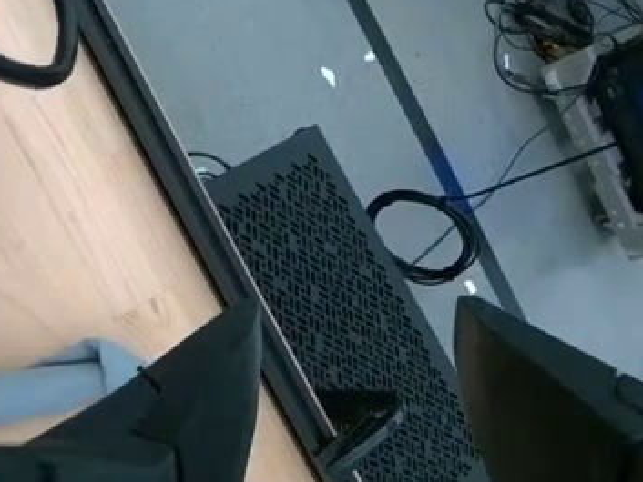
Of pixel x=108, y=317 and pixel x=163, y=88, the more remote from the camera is pixel x=163, y=88.
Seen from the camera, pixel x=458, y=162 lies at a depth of 1.84 m.
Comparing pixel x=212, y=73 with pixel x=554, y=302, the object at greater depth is pixel x=554, y=302.
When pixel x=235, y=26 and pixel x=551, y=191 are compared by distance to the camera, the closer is pixel x=235, y=26.
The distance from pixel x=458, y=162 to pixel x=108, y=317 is 1.61 m.
